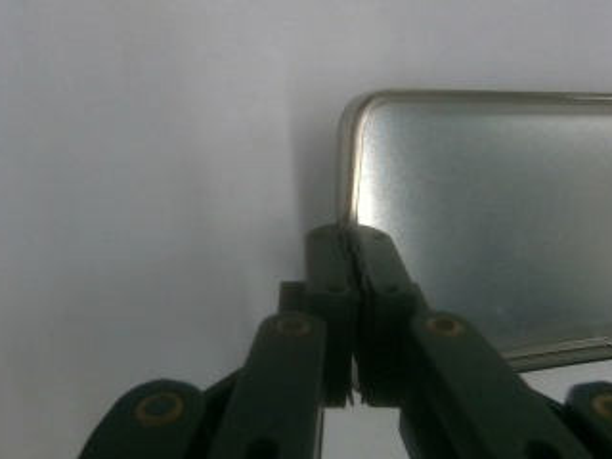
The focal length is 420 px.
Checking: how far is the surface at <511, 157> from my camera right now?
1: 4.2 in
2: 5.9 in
1
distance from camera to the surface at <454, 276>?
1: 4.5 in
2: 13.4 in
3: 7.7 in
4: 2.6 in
1
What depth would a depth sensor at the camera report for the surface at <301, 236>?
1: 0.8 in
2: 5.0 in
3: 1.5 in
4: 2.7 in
2
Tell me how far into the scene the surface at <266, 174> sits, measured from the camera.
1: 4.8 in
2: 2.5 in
1
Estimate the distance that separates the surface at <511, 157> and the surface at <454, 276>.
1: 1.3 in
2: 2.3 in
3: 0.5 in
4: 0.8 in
1
